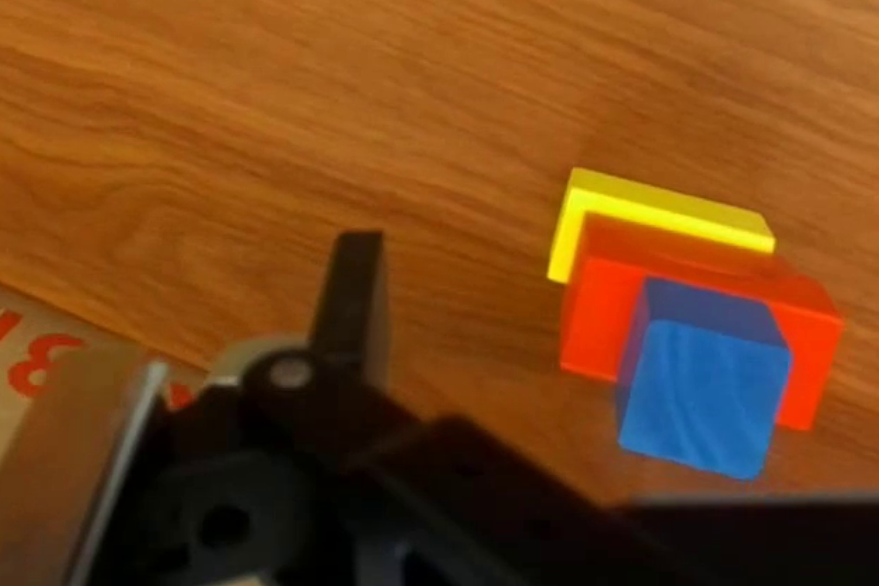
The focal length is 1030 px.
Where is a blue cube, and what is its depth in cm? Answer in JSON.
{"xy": [704, 361], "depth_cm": 20.9}
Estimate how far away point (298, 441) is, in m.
0.10
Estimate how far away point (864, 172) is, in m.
0.31
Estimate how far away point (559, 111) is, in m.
0.32
